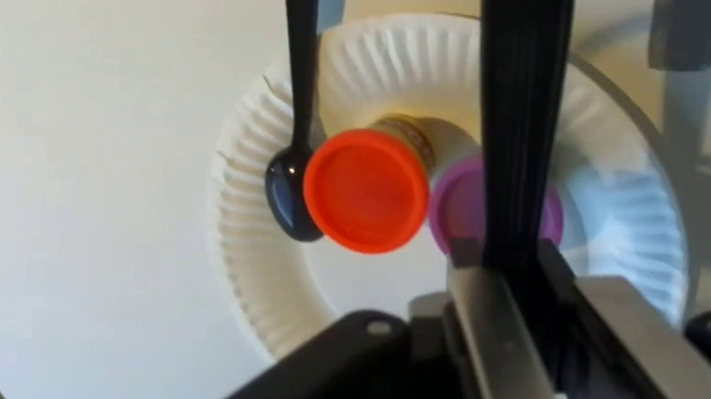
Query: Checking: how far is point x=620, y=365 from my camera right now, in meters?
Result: 0.101 meters
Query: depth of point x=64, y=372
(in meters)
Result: 0.448 meters
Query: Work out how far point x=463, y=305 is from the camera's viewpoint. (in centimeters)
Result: 12.0 centimeters
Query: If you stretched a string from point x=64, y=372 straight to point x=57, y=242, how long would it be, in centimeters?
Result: 10.1 centimeters
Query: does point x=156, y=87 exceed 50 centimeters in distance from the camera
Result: no
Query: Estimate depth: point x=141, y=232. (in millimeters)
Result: 379 millimeters
